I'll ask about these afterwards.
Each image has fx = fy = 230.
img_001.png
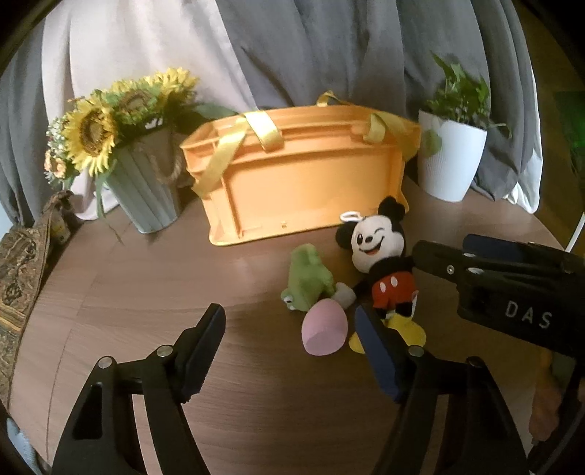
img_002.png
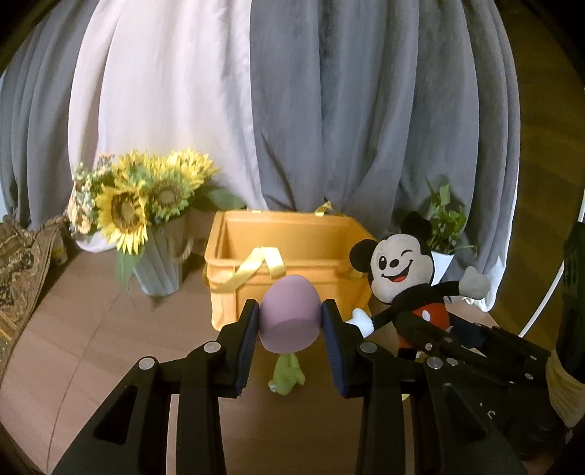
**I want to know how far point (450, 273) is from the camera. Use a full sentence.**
Seen from the camera, point (450, 273) lies at a depth of 19.3 inches.

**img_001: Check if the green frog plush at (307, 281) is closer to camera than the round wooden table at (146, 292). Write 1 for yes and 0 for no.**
1

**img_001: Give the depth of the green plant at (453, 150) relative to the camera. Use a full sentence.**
Along the camera's viewing axis, the green plant at (453, 150) is 10.6 inches out.

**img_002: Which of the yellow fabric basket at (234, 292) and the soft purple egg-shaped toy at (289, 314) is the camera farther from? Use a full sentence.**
Checking the yellow fabric basket at (234, 292) against the soft purple egg-shaped toy at (289, 314), the farther from the camera turns out to be the yellow fabric basket.

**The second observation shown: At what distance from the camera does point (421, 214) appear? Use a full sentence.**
Along the camera's viewing axis, point (421, 214) is 20.0 inches out.

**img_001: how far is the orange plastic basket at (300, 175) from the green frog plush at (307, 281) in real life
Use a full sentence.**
The orange plastic basket at (300, 175) lies at a distance from the green frog plush at (307, 281) of about 4.9 inches.

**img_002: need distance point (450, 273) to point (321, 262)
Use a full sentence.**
The Euclidean distance from point (450, 273) to point (321, 262) measures 17.1 inches.

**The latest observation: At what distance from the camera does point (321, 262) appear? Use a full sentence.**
The estimated depth of point (321, 262) from the camera is 12.0 inches.

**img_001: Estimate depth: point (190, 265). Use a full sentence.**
The distance from the camera to point (190, 265) is 10.7 inches.

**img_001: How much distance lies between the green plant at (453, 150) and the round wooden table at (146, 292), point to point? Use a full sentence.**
The straight-line distance between the green plant at (453, 150) and the round wooden table at (146, 292) is 19.6 inches.

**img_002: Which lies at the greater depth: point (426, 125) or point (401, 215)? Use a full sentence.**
Comparing point (426, 125) with point (401, 215), the object at greater depth is point (401, 215).

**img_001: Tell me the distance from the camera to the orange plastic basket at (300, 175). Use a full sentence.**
Relative to the camera, the orange plastic basket at (300, 175) sits at a depth of 9.7 inches.

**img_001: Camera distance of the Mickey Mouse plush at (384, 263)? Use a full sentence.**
Along the camera's viewing axis, the Mickey Mouse plush at (384, 263) is 7.6 inches out.

